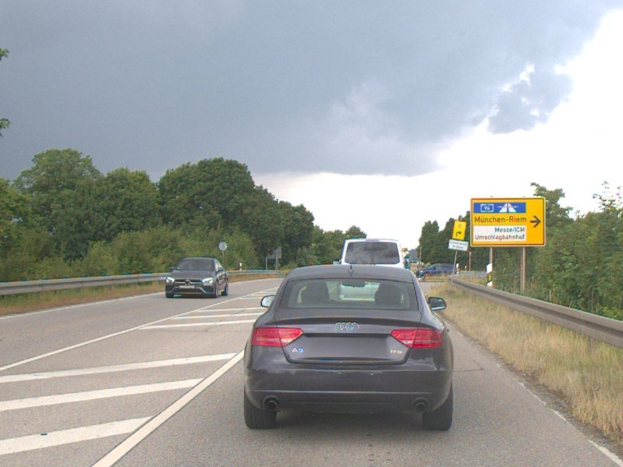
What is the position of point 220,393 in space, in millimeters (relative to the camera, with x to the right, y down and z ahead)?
(-1000, 1695, 10747)

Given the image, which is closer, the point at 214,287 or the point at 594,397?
the point at 594,397

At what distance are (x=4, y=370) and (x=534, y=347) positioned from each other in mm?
7352

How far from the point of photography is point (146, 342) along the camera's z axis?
1690 cm

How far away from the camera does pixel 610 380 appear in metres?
9.84

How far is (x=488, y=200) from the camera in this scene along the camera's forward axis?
3078cm

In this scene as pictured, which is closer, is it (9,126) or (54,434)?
(54,434)

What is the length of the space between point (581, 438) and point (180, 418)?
369 cm

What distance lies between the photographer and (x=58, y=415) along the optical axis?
9195mm

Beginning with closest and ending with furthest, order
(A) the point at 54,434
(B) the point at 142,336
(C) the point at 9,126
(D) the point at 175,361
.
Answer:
(A) the point at 54,434 < (D) the point at 175,361 < (B) the point at 142,336 < (C) the point at 9,126

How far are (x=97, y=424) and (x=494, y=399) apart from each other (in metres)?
4.10

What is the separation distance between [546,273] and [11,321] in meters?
14.2

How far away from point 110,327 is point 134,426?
12076mm

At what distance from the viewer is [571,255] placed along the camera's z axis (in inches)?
867

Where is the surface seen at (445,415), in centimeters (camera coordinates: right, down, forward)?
(112, 146, 802)

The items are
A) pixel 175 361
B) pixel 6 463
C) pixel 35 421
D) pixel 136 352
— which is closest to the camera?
pixel 6 463

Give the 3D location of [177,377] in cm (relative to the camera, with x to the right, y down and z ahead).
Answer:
(-166, 171, 1208)

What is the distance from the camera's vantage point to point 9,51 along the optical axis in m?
25.3

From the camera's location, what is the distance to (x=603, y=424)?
831cm

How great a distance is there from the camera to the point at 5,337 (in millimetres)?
17503

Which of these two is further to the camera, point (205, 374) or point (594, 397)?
point (205, 374)

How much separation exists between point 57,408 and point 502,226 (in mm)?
22902

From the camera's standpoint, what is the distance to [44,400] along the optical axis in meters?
10.2
